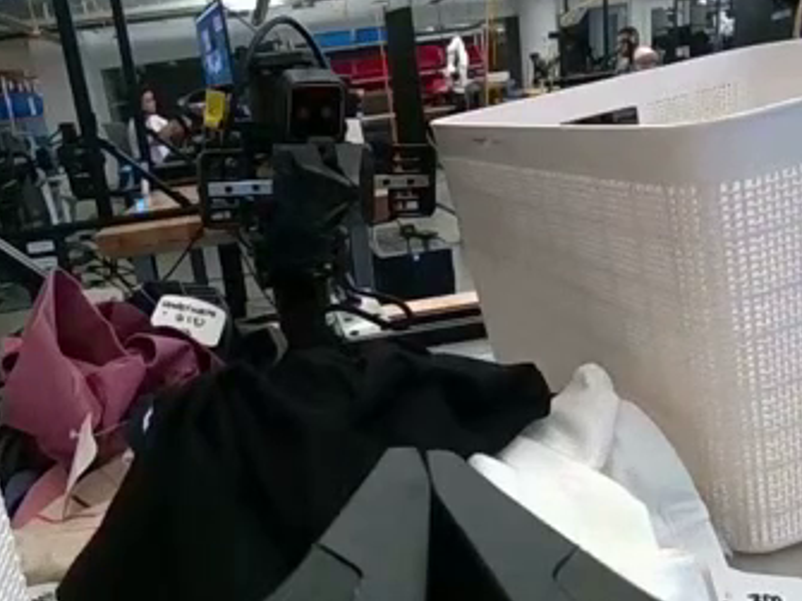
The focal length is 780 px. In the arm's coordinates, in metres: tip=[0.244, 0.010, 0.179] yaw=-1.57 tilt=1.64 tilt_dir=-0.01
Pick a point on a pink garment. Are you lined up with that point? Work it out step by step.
Pink garment: at (92, 357)
Where the gripper would land if lowered straight down: below the image
Gap right in the image ≈ -0.185 m
Gap up in the image ≈ 0.376 m
Image right, in the arm's axes = (cos(yaw), sin(yaw)) = (cos(-1.57), sin(-1.57)) = (0.001, -1.000)
Image up, in the arm's axes = (-sin(yaw), cos(yaw)) = (1.000, 0.001)
Move = gap right × image right + gap up × image up = -0.185 × (0.001, -1.000) + 0.376 × (1.000, 0.001) = (0.376, 0.185) m
New position = tip + move = (0.244, 0.010) + (0.376, 0.185) = (0.620, 0.195) m
Length of the move = √(0.376² + 0.185²) = 0.419 m
Lined up (within 0.02 m)? 0.419 ≥ 0.02, so no
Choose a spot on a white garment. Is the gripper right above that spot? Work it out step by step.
White garment: at (628, 504)
Where the gripper would land if lowered straight down: below the image
Gap right in the image ≈ 0.095 m
Gap up in the image ≈ 0.206 m
Image right, in the arm's axes = (cos(yaw), sin(yaw)) = (cos(-1.57), sin(-1.57)) = (0.001, -1.000)
Image up, in the arm's axes = (-sin(yaw), cos(yaw)) = (1.000, 0.001)
Move = gap right × image right + gap up × image up = 0.095 × (0.001, -1.000) + 0.206 × (1.000, 0.001) = (0.206, -0.095) m
New position = tip + move = (0.244, 0.010) + (0.206, -0.095) = (0.450, -0.085) m
Length of the move = √(0.206² + (-0.095)²) = 0.227 m
Lined up (within 0.02 m)? 0.227 ≥ 0.02, so no
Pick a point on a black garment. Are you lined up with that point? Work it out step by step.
Black garment: at (271, 436)
Where the gripper would land if lowered straight down: below the image
Gap right in the image ≈ -0.058 m
Gap up in the image ≈ 0.237 m
Image right, in the arm's axes = (cos(yaw), sin(yaw)) = (cos(-1.57), sin(-1.57)) = (0.001, -1.000)
Image up, in the arm's axes = (-sin(yaw), cos(yaw)) = (1.000, 0.001)
Move = gap right × image right + gap up × image up = -0.058 × (0.001, -1.000) + 0.237 × (1.000, 0.001) = (0.237, 0.058) m
New position = tip + move = (0.244, 0.010) + (0.237, 0.058) = (0.481, 0.068) m
Length of the move = √(0.237² + 0.058²) = 0.244 m
Lined up (within 0.02 m)? 0.244 ≥ 0.02, so no
